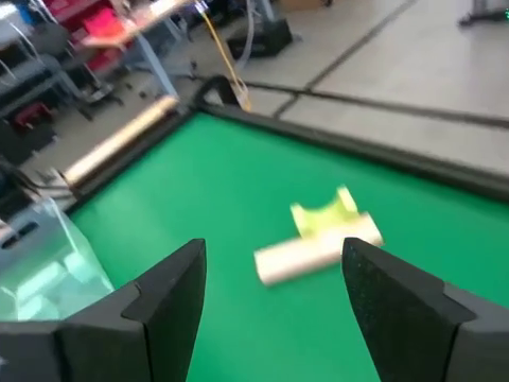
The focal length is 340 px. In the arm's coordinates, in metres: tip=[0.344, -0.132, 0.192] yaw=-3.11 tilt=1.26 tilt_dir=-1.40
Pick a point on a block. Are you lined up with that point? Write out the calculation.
Block: pixel (330, 212)
Going straight down, the gripper lands: below the image
Offset right in the image: about 0.011 m
Offset up in the image: about 0.185 m
Image right, in the arm's axes = (cos(yaw), sin(yaw)) = (cos(-3.11), sin(-3.11)) = (-1.000, -0.032)
Image up, in the arm's axes = (-sin(yaw), cos(yaw)) = (0.032, -1.000)
Move = offset right * image right + offset up * image up = 0.011 * (-1.000, -0.032) + 0.185 * (0.032, -1.000) = (-0.005, -0.185) m
New position = tip + move = (0.344, -0.132) + (-0.005, -0.185) = (0.339, -0.317) m
Length of the move = sqrt((-0.005)^2 + (-0.185)^2) = 0.185 m
Lined up (within 0.02 m)? 0.185 >= 0.02, so no
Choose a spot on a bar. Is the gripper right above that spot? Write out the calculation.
Bar: pixel (316, 255)
Going straight down, the gripper lands: below the image
Offset right in the image: about -0.013 m
Offset up in the image: about 0.139 m
Image right, in the arm's axes = (cos(yaw), sin(yaw)) = (cos(-3.11), sin(-3.11)) = (-1.000, -0.032)
Image up, in the arm's axes = (-sin(yaw), cos(yaw)) = (0.032, -1.000)
Move = offset right * image right + offset up * image up = -0.013 * (-1.000, -0.032) + 0.139 * (0.032, -1.000) = (0.017, -0.139) m
New position = tip + move = (0.344, -0.132) + (0.017, -0.139) = (0.361, -0.271) m
Length of the move = sqrt(0.017^2 + (-0.139)^2) = 0.140 m
Lined up (within 0.02 m)? 0.140 >= 0.02, so no
